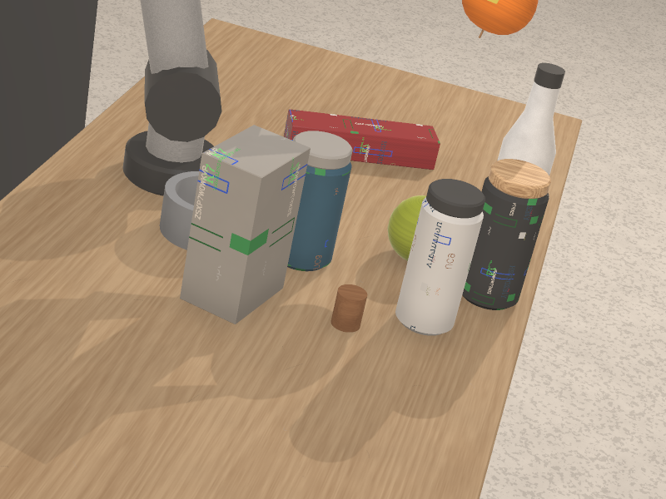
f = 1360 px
Which is the closer of the two, the box at pixel (372,138) or the jar at pixel (507,233)? Return JSON.
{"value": "jar"}

How much distance lies between the cylinder at pixel (349,308) and the box at pixel (372,138), point to point? I need it in m. Return JSON.
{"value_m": 0.40}

I'd like to know which is nearer the camera: the cylinder at pixel (349,308) or pixel (530,72). Return JSON.
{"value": "cylinder at pixel (349,308)"}

Is pixel (199,122) nearer the camera than pixel (449,401), or is it the reverse? Return JSON.
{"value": "pixel (449,401)"}

Checking: how far is pixel (431,234) from the jar at pixel (507,233)? I need it in m. Return JSON.
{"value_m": 0.11}

Estimate the distance between the camera and pixel (467,257). I need it in m. Return JSON.
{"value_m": 1.33}

